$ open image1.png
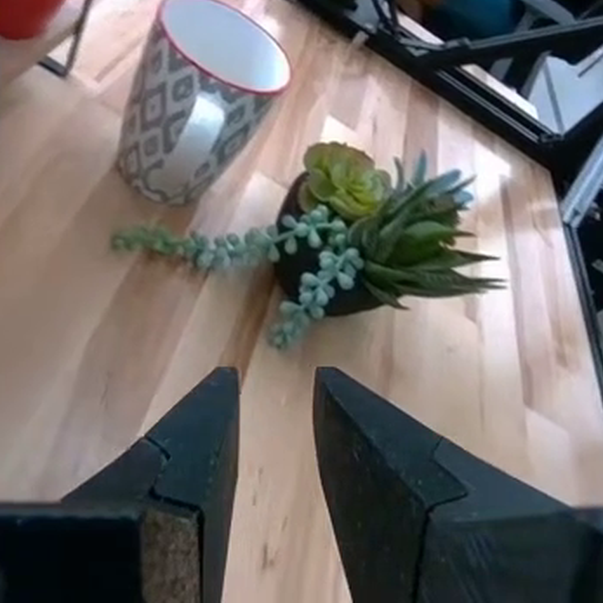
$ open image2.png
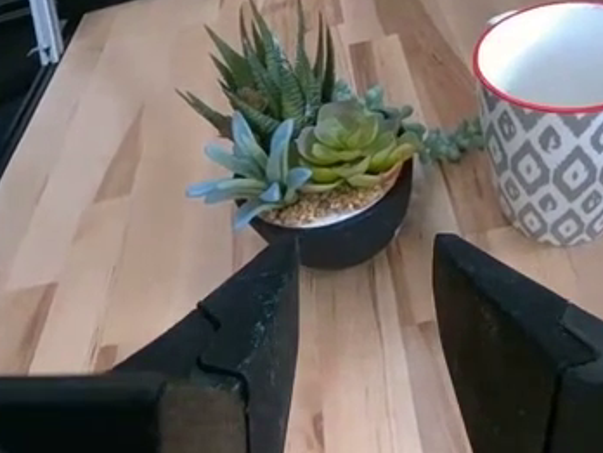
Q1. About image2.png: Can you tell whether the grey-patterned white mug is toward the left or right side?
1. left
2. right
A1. 2

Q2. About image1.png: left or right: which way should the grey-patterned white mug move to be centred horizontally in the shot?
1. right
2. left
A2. 1

